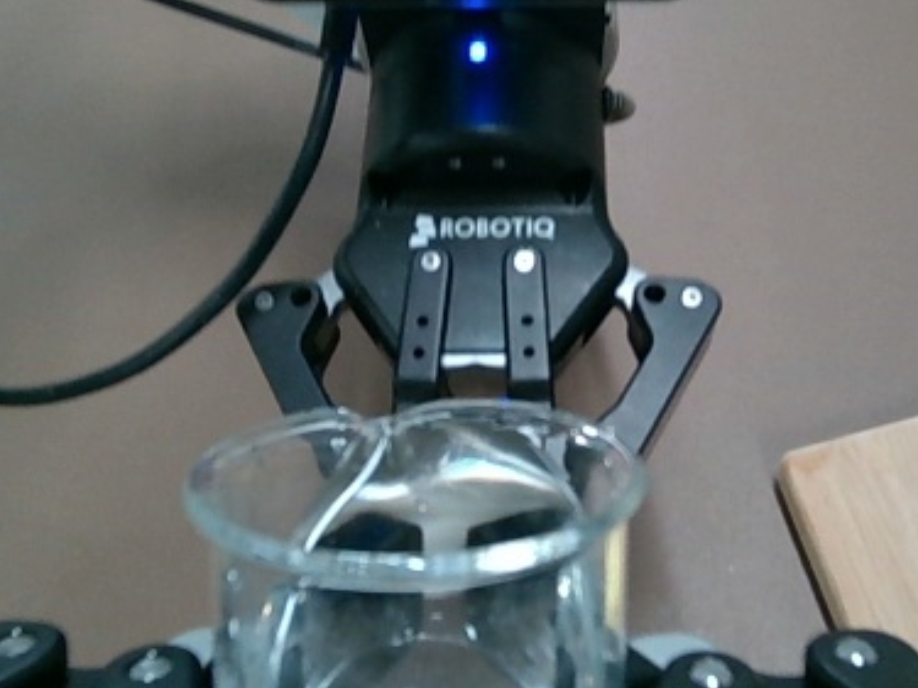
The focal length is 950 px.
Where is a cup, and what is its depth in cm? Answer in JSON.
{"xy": [422, 561], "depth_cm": 12.0}
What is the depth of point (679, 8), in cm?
51.8
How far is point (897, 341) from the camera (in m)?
0.386
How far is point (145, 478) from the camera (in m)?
0.393
